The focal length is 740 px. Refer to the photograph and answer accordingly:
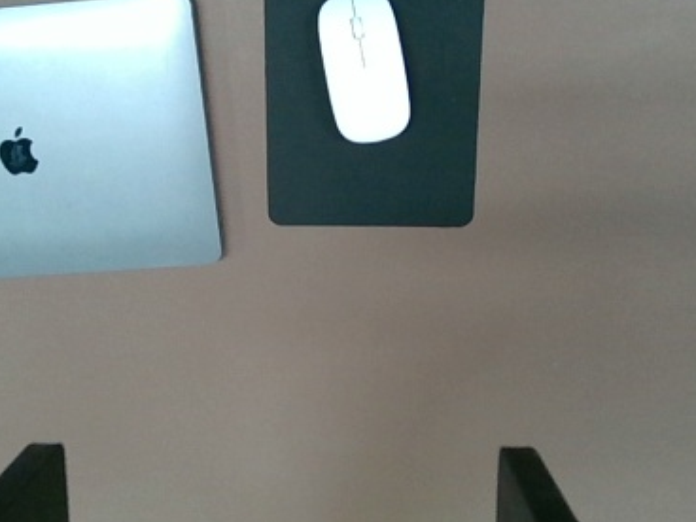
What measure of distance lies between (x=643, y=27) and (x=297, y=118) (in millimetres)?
270

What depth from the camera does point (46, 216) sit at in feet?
1.902

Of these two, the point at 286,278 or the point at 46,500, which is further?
the point at 286,278

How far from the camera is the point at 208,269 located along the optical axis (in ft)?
1.974

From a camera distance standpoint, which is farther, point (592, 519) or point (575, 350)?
point (592, 519)

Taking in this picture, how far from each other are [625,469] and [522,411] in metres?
0.110

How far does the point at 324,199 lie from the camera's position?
1.914 ft

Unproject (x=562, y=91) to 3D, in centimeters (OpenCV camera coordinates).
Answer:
(16.5, -13.1, 55.9)

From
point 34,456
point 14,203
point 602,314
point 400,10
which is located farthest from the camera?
point 602,314

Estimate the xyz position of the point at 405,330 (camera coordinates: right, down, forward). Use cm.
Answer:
(4.8, 5.7, 62.1)

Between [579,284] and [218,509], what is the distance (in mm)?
375

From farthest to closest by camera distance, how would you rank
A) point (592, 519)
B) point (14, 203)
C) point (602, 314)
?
point (592, 519) → point (602, 314) → point (14, 203)

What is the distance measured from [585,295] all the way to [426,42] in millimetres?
246

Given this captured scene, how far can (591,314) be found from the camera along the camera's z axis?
61.8cm

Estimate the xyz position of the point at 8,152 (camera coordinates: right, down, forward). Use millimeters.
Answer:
(-267, -86, 562)

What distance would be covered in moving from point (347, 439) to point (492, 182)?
0.843ft

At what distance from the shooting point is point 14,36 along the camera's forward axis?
534 millimetres

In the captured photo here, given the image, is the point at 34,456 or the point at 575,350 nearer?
the point at 34,456

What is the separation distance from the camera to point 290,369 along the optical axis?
632 mm

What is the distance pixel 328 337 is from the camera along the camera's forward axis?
2.042 ft

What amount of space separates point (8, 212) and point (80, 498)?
271mm

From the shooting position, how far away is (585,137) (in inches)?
22.46

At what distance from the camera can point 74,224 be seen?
1.909 ft
